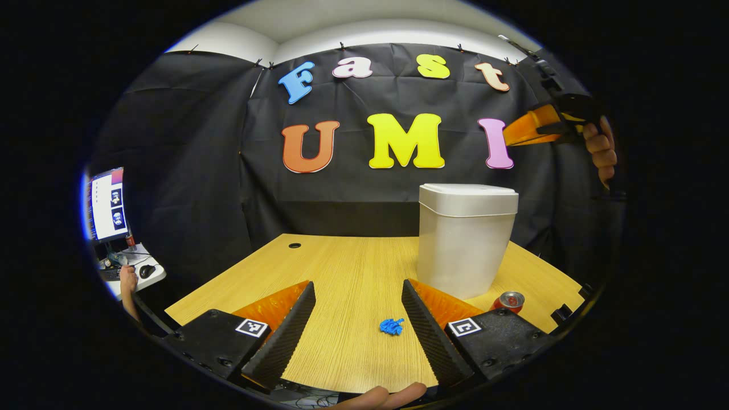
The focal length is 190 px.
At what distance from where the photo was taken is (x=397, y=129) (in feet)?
2.399

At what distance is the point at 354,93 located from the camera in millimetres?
722

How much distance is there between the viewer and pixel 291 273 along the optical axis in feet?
1.539

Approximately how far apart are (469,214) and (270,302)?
305 millimetres

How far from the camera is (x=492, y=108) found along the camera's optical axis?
0.611m

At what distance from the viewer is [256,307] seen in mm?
92

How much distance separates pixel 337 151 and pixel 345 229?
398 millimetres

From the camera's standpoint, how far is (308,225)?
2.673ft

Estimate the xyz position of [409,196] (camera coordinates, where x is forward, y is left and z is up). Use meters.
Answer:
(0.746, -0.197, 0.073)

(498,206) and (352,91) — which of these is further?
(352,91)

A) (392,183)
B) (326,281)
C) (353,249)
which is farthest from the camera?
(392,183)

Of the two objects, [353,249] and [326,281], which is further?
[353,249]

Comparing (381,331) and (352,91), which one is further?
(352,91)

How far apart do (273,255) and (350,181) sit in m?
0.462

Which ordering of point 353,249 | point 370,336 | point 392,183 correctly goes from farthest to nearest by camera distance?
point 392,183
point 353,249
point 370,336

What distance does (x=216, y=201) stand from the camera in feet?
2.127

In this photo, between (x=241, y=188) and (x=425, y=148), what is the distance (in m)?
0.918

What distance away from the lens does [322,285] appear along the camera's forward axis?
16.52 inches

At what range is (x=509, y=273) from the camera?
1.256 feet

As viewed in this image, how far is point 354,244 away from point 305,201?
311mm

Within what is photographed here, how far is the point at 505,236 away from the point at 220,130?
1159 mm

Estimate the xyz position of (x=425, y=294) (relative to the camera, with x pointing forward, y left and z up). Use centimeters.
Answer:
(12.0, -4.8, -7.2)

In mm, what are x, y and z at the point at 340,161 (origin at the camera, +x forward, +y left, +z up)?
(772, 98, 250)
